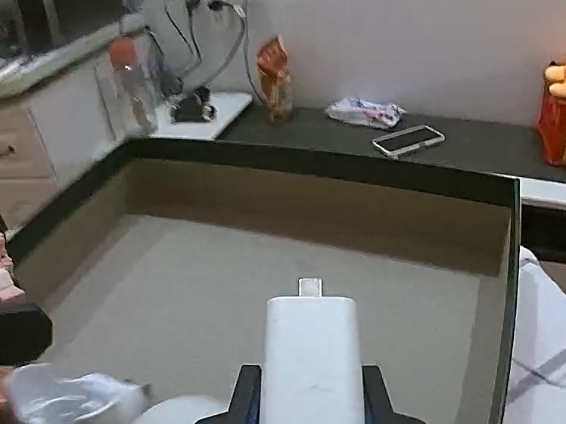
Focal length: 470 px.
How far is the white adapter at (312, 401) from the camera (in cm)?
9.5
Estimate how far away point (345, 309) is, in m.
0.108
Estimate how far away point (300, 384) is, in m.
0.095
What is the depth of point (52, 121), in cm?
92.3
